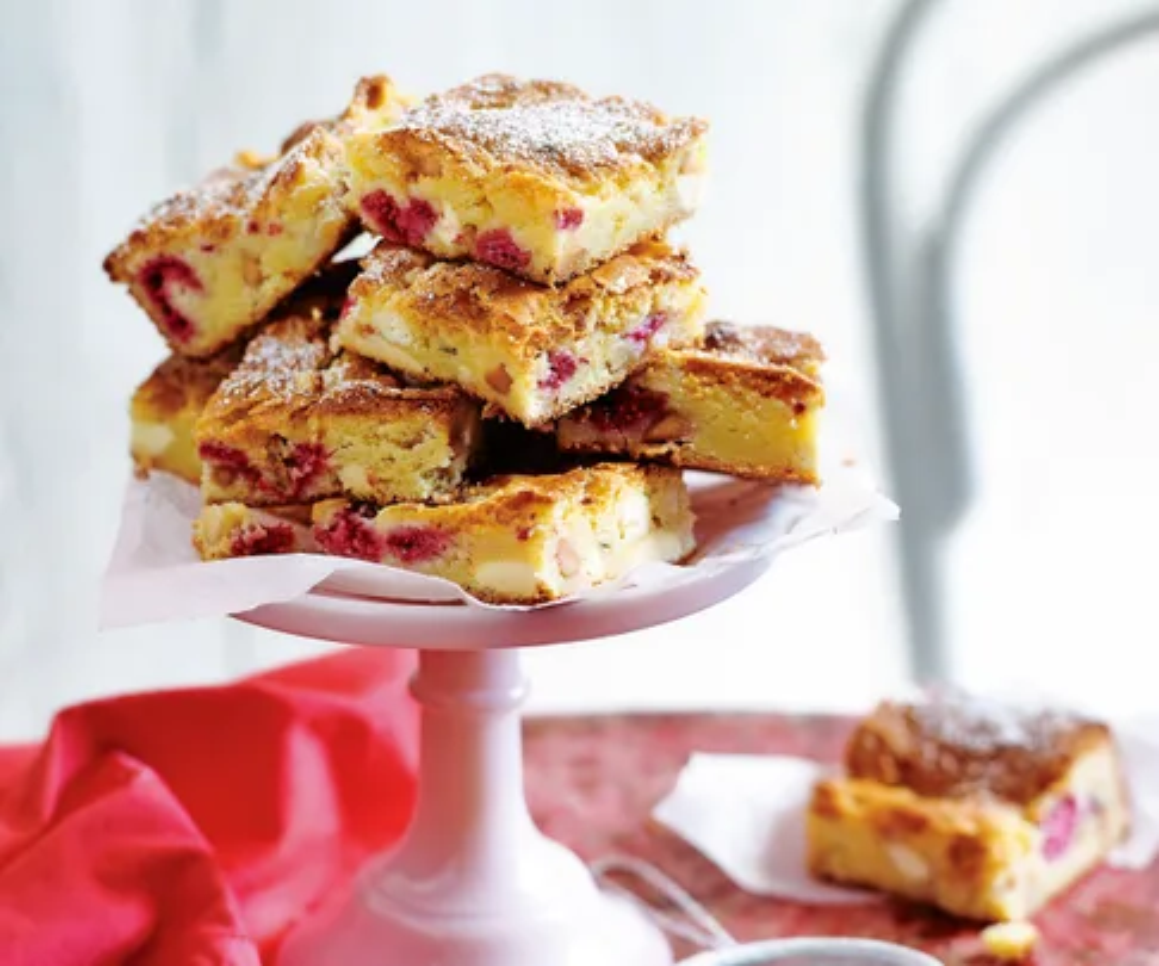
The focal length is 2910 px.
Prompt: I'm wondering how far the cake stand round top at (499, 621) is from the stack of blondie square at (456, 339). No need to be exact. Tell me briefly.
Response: About 0.07 meters apart.

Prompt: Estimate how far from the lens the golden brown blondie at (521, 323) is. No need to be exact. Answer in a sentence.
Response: The golden brown blondie at (521, 323) sits about 0.63 meters away.

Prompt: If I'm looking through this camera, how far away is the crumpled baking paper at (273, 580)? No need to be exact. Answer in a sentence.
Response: The crumpled baking paper at (273, 580) sits about 0.62 meters away.

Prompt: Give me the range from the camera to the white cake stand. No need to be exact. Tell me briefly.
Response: 0.70 meters, roughly.

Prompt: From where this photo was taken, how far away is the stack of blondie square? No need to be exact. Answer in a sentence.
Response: It's roughly 0.64 meters from the lens.

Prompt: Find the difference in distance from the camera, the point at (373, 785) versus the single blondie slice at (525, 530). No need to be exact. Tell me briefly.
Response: Approximately 0.17 meters.

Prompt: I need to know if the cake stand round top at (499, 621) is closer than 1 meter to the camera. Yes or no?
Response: yes

